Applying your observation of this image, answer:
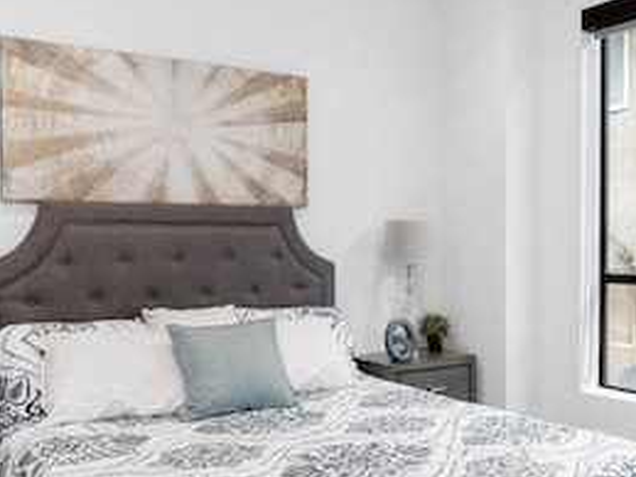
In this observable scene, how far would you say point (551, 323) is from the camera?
415 cm

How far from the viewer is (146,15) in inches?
149

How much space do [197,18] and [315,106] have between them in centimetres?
70

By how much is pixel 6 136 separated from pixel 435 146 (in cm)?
217

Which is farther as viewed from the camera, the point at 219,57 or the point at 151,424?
the point at 219,57

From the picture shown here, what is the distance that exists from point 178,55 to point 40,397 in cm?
161

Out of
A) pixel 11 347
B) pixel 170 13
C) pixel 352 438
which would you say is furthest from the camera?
pixel 170 13

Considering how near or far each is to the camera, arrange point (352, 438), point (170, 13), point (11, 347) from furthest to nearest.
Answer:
point (170, 13) > point (11, 347) > point (352, 438)

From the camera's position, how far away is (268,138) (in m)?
4.01

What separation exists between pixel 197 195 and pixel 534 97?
1.79m

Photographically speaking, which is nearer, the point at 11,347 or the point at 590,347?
the point at 11,347

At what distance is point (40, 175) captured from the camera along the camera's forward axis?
3.52 m

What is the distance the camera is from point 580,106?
3.99m

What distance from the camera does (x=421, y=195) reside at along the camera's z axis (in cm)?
451

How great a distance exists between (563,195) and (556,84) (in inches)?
22.4

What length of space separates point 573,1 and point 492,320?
1662mm

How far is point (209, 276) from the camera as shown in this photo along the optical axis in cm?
380

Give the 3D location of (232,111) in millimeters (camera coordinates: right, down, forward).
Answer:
(-380, -580, 3916)

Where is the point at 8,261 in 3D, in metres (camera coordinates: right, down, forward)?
(-1.19, 0.09, 3.43)

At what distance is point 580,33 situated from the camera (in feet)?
13.1

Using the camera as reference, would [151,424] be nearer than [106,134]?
Yes

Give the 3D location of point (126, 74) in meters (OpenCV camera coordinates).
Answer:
(-0.80, -0.69, 3.68)

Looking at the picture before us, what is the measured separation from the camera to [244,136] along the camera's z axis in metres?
3.95
